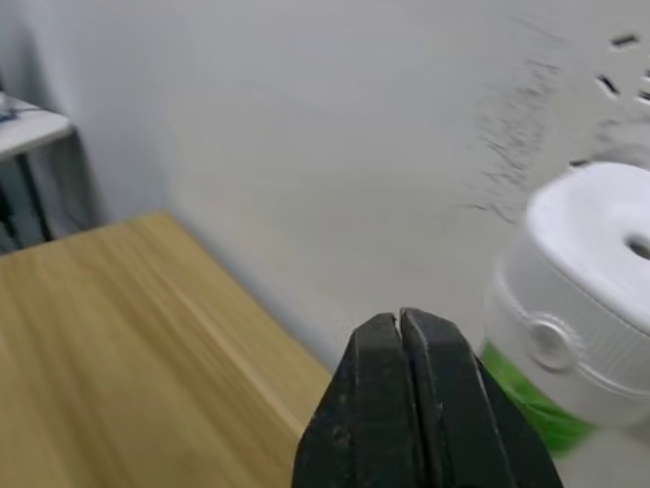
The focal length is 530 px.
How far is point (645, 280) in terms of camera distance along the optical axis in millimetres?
122

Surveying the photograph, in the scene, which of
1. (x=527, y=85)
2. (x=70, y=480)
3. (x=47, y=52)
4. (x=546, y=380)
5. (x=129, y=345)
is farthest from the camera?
(x=47, y=52)

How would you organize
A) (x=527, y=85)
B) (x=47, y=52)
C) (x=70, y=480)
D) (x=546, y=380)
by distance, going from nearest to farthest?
(x=546, y=380), (x=527, y=85), (x=70, y=480), (x=47, y=52)

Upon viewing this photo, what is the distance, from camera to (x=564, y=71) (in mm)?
202

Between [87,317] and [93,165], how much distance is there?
0.44 metres

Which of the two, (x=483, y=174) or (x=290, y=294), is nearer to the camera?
(x=483, y=174)

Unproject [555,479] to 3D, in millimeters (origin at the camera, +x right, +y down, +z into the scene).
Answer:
(28, 28, 60)

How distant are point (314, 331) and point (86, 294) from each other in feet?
0.71

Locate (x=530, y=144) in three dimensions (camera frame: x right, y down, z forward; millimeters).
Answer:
(89, -43, 224)

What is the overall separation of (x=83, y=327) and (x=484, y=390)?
447mm

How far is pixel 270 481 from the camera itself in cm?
33.8

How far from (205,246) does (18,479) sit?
0.940ft

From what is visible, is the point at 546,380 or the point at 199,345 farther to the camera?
the point at 199,345

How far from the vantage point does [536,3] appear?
0.20 m

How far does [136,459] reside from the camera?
1.144 feet

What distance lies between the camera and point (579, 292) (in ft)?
0.39

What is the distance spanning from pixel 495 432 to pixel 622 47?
0.478ft

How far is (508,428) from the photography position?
65 millimetres

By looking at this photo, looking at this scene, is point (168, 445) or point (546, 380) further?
point (168, 445)

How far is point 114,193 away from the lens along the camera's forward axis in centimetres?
80.0

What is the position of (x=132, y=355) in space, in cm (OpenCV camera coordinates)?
(-15.5, 9.1, 42.5)

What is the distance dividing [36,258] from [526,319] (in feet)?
1.74

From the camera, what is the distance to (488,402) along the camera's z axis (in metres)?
0.07
